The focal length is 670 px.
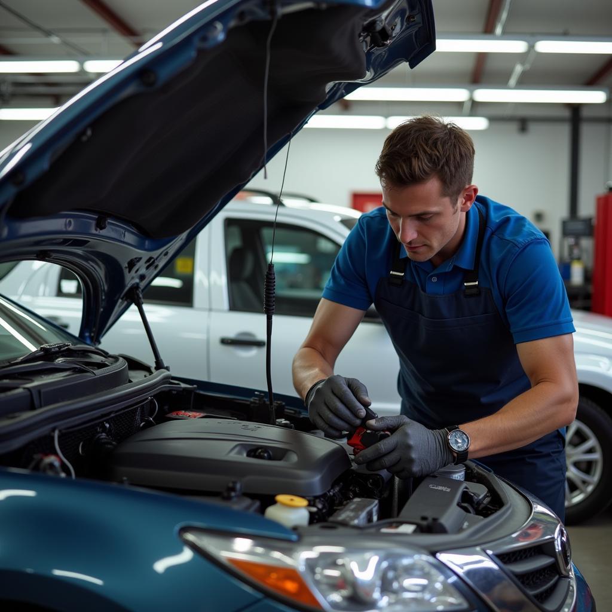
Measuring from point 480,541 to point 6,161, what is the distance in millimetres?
1090

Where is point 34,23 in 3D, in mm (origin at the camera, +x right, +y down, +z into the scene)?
(-3497, -3643, 8586)

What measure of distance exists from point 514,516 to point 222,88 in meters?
1.11

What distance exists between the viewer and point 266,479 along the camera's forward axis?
127 centimetres

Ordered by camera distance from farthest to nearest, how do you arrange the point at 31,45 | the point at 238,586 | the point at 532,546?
the point at 31,45 → the point at 532,546 → the point at 238,586

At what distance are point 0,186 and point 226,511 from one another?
671 mm

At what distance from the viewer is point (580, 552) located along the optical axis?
296 centimetres

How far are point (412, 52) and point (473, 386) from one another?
3.02ft

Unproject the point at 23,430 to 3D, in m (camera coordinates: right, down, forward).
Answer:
(-0.51, 0.22, 1.20)

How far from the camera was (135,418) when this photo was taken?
162 cm

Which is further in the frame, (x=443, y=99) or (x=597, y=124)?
(x=597, y=124)

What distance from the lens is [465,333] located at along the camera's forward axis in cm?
181

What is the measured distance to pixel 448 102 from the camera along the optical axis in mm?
11906

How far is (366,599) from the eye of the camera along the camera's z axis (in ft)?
3.22

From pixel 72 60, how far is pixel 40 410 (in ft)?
21.8

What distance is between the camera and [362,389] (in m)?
1.62

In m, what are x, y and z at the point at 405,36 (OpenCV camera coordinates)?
(0.24, -0.66, 1.64)

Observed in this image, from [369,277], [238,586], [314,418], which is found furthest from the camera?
[369,277]

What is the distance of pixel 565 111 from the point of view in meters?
11.9

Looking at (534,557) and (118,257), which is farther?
(118,257)

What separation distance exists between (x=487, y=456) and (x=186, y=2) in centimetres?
736

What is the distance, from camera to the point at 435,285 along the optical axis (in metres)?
1.85

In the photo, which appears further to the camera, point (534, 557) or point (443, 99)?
point (443, 99)
